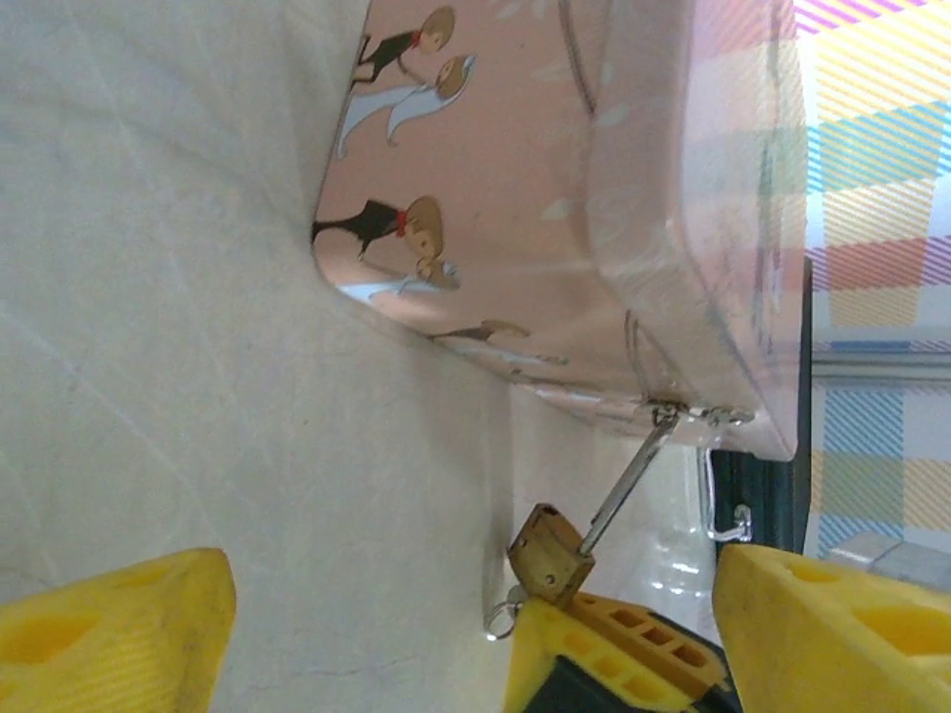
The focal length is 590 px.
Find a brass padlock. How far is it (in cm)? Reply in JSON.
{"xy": [550, 565], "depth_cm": 20.2}
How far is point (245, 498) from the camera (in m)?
0.127
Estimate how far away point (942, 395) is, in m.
0.750
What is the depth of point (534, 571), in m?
0.206
